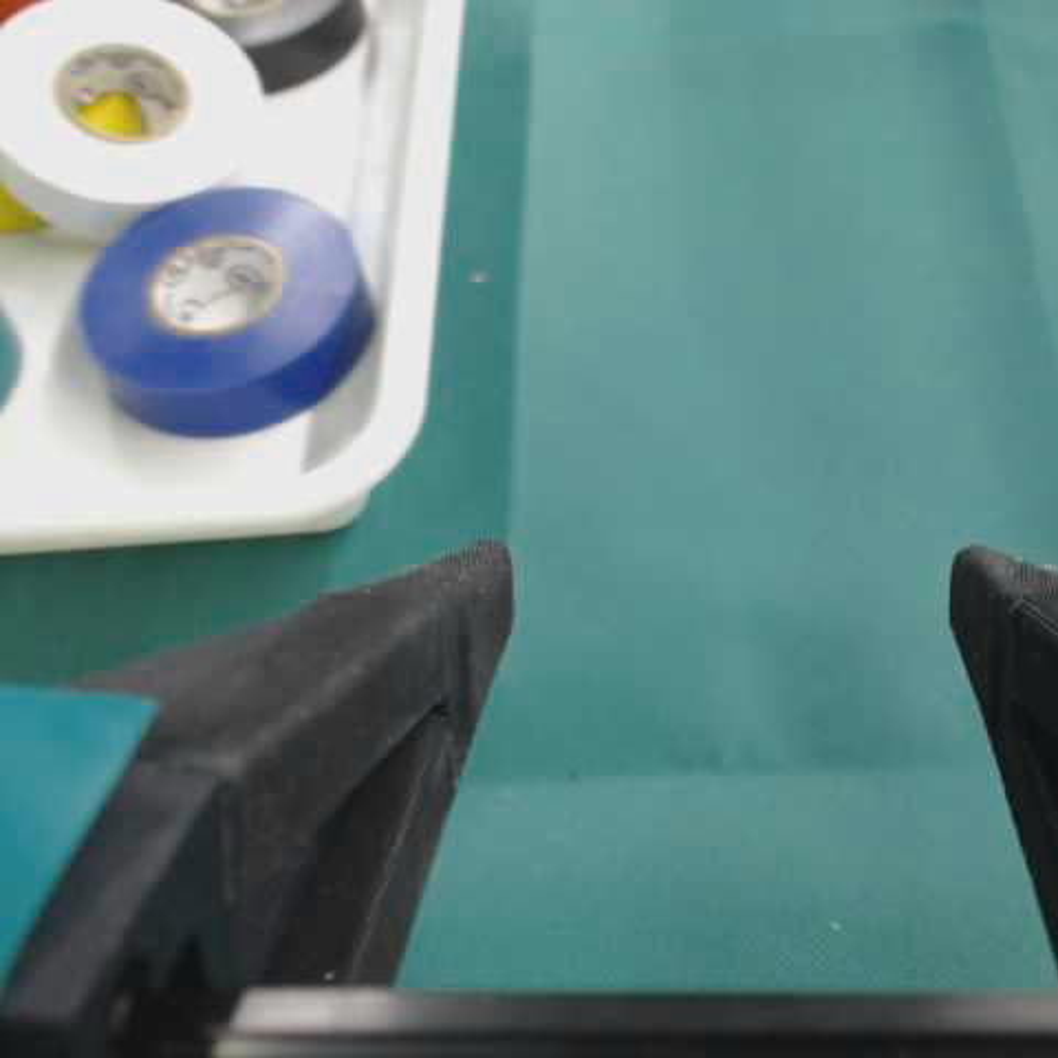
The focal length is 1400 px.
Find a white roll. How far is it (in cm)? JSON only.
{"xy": [71, 54], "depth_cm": 39.9}
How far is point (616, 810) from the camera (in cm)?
30.1
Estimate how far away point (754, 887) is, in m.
0.288
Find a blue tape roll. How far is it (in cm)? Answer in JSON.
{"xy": [228, 307], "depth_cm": 39.7}
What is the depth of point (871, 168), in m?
0.416
